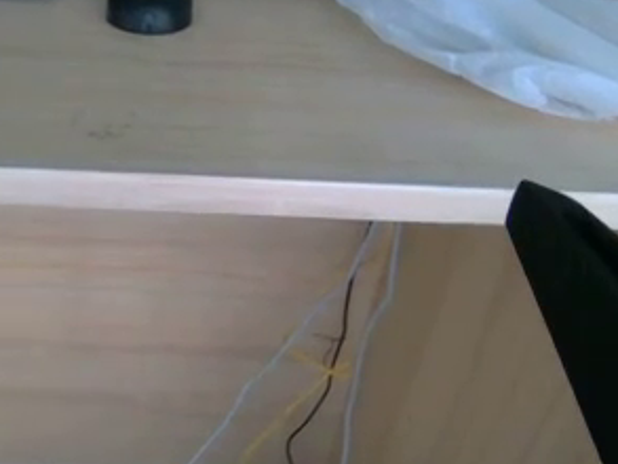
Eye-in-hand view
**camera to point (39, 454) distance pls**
Point (39, 454) sits about 108.6 centimeters away.

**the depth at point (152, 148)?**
I'd estimate 28.0 centimeters.

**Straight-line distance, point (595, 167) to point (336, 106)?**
Just about 11.7 centimeters.

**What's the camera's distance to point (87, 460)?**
Its depth is about 111.2 centimeters.

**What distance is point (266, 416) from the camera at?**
The depth is 107.1 centimeters.

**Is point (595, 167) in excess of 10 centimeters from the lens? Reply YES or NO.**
YES

